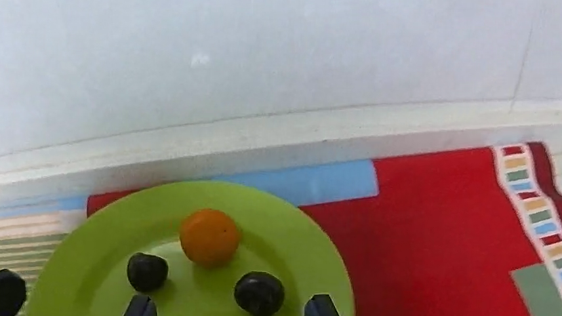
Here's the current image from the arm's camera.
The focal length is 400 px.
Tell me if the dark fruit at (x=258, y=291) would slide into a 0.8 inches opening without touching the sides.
no
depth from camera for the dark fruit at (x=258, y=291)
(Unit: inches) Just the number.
9.4
